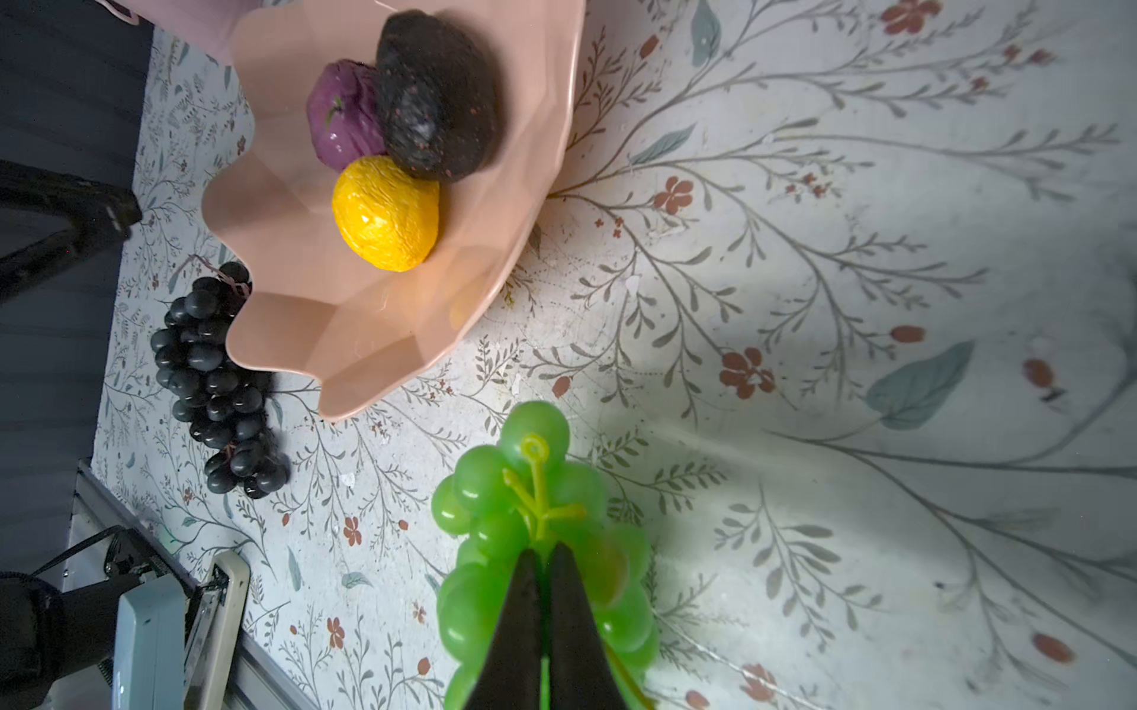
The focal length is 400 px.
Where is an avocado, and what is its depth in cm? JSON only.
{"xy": [436, 94], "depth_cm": 16.9}
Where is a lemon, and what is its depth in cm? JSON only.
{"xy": [385, 205], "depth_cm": 19.0}
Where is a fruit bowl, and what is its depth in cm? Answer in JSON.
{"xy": [341, 321], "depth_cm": 23.0}
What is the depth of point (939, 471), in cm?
12.4
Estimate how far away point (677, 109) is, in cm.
17.3
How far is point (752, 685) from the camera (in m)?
0.14
